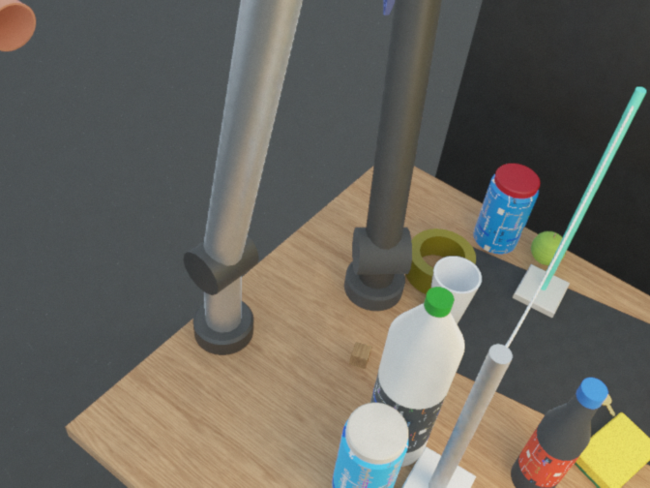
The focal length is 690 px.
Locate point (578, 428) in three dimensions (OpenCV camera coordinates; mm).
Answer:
(295, 214, 788)

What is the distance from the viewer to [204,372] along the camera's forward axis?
99.9 cm

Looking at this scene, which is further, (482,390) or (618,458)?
(618,458)

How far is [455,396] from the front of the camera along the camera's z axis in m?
1.004

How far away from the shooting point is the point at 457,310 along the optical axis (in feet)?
3.408

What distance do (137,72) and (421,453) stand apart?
2.187 metres

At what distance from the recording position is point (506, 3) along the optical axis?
53.56 inches

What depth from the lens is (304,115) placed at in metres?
2.621

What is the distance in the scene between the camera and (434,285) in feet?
3.367

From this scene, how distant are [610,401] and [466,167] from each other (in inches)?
30.51

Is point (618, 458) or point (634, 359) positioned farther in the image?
point (634, 359)

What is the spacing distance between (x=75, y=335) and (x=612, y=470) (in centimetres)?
143.1

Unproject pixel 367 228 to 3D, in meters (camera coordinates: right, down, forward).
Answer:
(0.063, -0.024, 1.027)

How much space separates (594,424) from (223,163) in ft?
2.155

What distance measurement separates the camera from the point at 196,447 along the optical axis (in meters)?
0.922

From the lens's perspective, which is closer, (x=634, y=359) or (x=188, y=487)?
(x=188, y=487)

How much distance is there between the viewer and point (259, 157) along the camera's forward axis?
2.415 feet

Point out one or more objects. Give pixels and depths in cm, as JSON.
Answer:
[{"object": "sponge", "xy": [616, 453], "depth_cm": 93.2}, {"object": "cup", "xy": [457, 280], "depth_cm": 107.2}, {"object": "bottle", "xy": [559, 439], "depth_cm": 80.3}]
